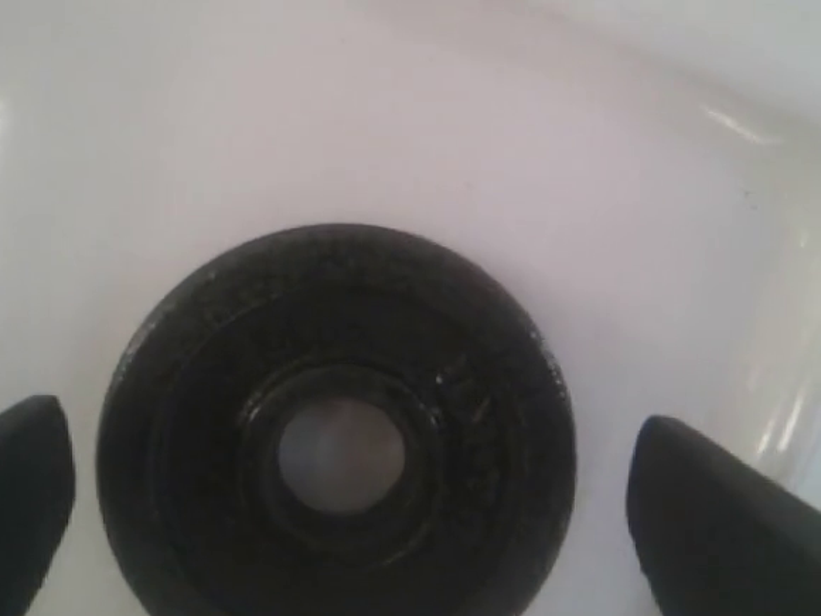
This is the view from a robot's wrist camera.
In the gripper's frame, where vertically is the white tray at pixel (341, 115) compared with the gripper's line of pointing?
up 0.058 m

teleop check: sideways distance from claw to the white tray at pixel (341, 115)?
left 0.004 m

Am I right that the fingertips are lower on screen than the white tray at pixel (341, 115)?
yep

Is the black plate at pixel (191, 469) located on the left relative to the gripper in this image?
yep

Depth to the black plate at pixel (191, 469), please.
0.139 m

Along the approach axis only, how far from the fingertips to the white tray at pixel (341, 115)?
0.062 m

